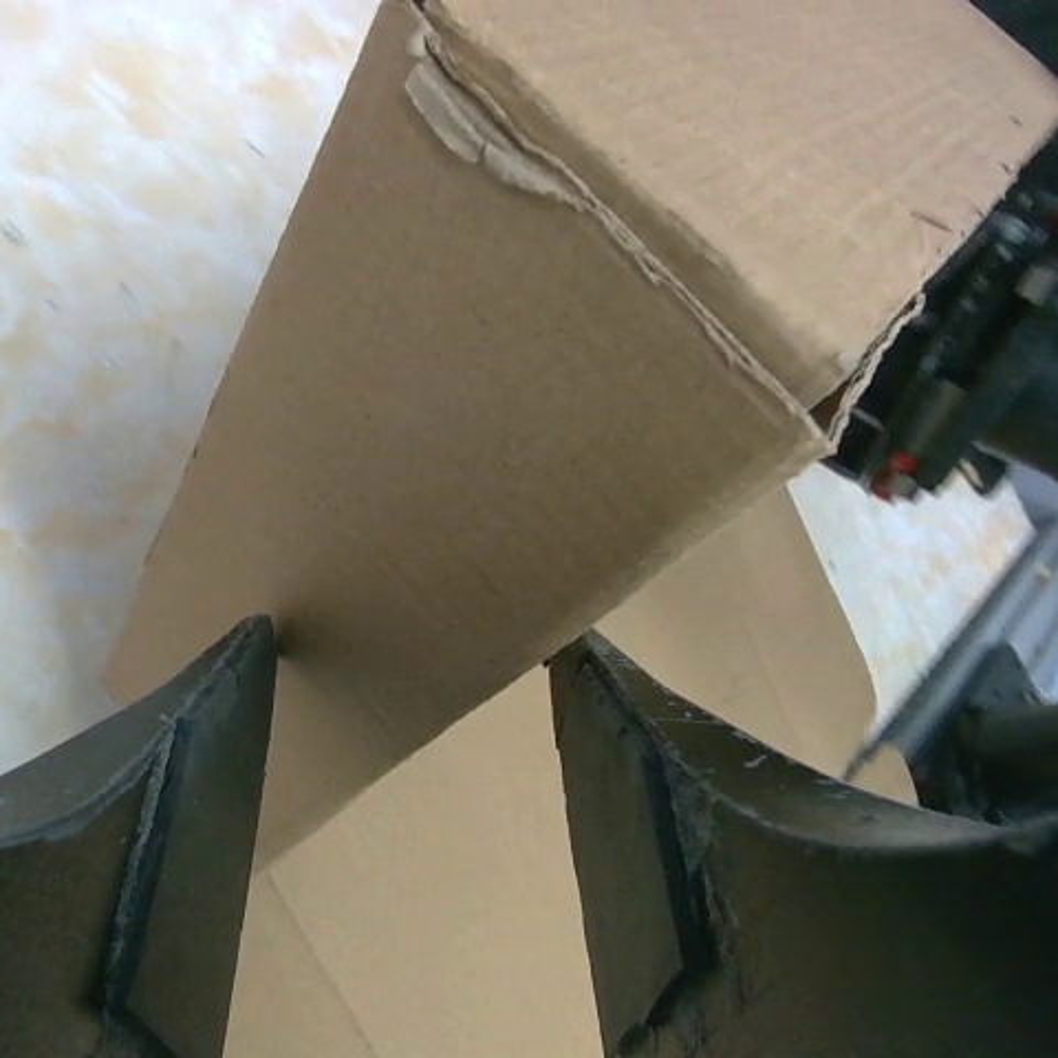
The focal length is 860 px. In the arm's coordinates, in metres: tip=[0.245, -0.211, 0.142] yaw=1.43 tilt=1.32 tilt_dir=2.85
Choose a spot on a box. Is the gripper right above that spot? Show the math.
Box: at (598, 241)
Going straight down, the gripper lands at: (422, 641)
Error right in the picture ~ -0.022 m (measured in the arm's xy plane; from this camera angle, the point appears right of the landing spot)
Error up in the picture ~ 0.020 m
Picture right, in the arm's axes = (cos(yaw), sin(yaw)) = (cos(1.43), sin(1.43)) = (0.140, 0.990)
Picture up, in the arm's axes = (-sin(yaw), cos(yaw)) = (-0.990, 0.140)
Move = error right * picture right + error up * picture up = -0.022 * (0.140, 0.990) + 0.020 * (-0.990, 0.140) = (-0.023, -0.019) m
Target = tip + move = (0.245, -0.211) + (-0.023, -0.019) = (0.222, -0.230) m
Length of the move = sqrt((-0.023)**2 + (-0.019)**2) = 0.030 m
Lined up (within 0.02 m)? 0.030 >= 0.02, so no
